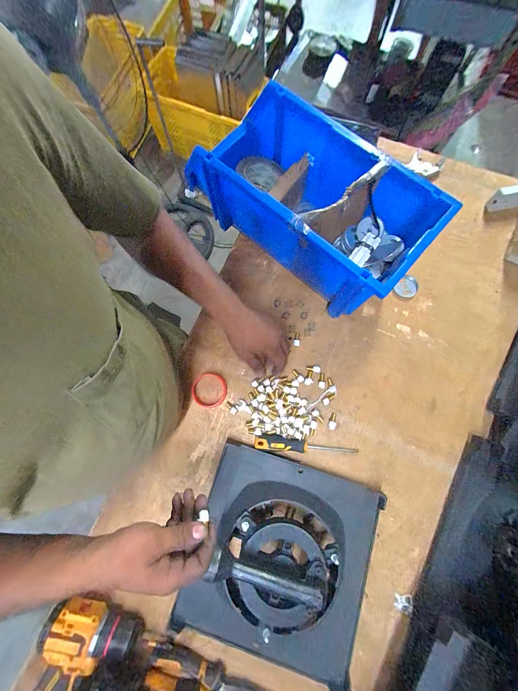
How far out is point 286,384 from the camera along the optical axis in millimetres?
488

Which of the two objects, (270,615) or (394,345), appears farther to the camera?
(394,345)

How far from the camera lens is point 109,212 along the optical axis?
26.4cm

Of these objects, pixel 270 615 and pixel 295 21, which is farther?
pixel 295 21

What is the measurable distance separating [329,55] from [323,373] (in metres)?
1.91

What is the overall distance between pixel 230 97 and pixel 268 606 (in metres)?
1.81

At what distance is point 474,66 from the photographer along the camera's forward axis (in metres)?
1.25

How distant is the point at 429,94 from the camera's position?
1480 mm

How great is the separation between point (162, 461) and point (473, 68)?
87.79 inches

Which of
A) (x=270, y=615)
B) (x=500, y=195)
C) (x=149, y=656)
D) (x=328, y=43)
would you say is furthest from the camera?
(x=328, y=43)

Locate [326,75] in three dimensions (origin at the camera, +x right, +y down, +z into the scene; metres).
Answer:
(0.380, -1.516, 1.374)

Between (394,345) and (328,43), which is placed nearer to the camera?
(394,345)

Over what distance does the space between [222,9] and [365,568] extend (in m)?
2.48

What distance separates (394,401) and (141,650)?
0.62 m

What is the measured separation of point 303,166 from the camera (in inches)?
19.54

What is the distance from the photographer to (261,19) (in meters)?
1.19

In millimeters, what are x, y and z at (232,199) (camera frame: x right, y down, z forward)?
(-49, -265, 445)

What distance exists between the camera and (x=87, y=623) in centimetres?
38.5

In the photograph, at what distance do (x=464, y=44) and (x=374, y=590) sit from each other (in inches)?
80.51

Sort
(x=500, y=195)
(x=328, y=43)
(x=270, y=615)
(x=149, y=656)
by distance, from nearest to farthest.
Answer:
(x=270, y=615), (x=149, y=656), (x=500, y=195), (x=328, y=43)

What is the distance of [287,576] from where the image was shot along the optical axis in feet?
1.17

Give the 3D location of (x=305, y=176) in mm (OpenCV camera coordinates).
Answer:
(98, -355, 513)

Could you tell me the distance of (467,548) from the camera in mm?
414
